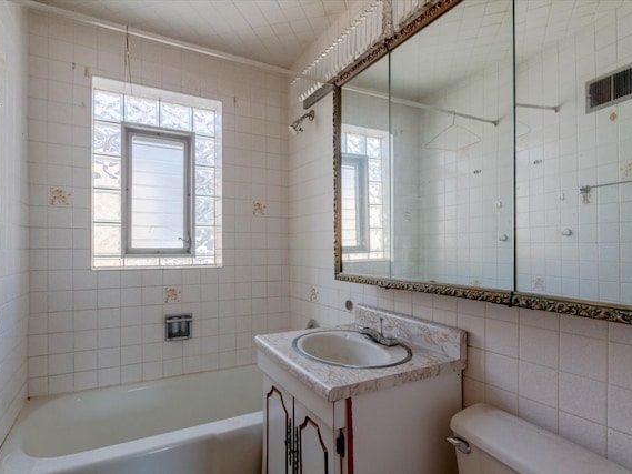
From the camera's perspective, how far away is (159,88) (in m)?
2.18

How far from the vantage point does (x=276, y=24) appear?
206 cm

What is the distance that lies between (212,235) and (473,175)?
1.73 meters

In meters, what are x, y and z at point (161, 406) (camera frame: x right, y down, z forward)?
(-0.94, 1.03, 2.08)

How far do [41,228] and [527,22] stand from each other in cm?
240

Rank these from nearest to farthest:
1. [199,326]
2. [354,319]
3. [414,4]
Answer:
[414,4] → [354,319] → [199,326]

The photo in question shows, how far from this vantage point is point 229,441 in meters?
1.55

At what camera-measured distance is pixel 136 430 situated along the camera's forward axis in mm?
1983

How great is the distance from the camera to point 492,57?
130cm

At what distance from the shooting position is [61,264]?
191 cm

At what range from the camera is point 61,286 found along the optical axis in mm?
1914

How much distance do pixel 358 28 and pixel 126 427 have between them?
2.56 meters

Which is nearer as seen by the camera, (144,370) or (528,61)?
(528,61)

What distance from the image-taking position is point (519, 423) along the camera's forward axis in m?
1.05

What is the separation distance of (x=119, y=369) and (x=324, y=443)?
157 cm

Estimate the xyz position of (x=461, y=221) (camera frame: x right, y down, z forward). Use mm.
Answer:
(579, -62, 1403)

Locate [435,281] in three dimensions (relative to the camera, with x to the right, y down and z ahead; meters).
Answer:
(0.47, 0.18, 1.39)

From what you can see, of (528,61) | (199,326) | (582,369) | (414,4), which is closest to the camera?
(582,369)

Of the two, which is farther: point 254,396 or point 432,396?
point 254,396

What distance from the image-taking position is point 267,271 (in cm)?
253

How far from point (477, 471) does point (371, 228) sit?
3.60 ft

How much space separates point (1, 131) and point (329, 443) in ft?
5.89

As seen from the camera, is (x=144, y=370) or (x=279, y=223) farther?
(x=279, y=223)
